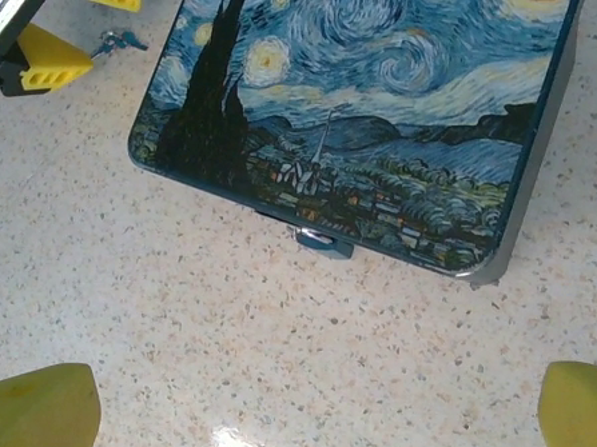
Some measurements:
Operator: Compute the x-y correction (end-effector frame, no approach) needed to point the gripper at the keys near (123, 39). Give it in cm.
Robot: left 13.7 cm, up 0.7 cm
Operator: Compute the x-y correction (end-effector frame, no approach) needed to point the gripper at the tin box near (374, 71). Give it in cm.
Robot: right 2.3 cm, up 2.6 cm
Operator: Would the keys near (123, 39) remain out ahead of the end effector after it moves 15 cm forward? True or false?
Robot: true
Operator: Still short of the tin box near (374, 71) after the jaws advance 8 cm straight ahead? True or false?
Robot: true
